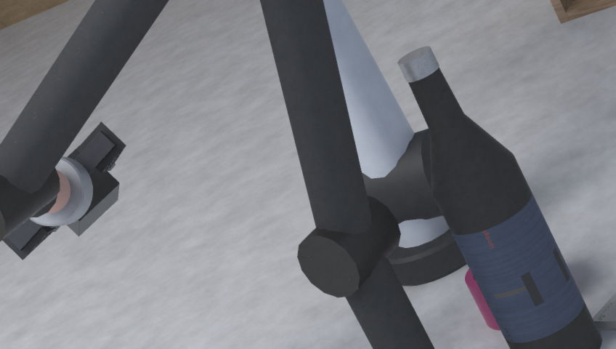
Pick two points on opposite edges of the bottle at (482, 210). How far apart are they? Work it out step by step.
Real size ~ 7.4 cm
Edge pixels: (449, 227), (529, 188)
Size in the image = sqrt((529 - 449)**2 + (227 - 188)**2) = 89 px
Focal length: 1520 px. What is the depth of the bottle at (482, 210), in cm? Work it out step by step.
Distance from the camera = focal length * real size / size in the image = 1520 * 7.4 / 89 = 126.4 cm
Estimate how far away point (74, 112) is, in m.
1.183
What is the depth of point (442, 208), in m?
1.275
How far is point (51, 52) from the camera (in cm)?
443.1
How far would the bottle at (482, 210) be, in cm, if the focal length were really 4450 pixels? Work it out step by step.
Distance from the camera = focal length * real size / size in the image = 4450 * 7.4 / 89 = 370.0 cm
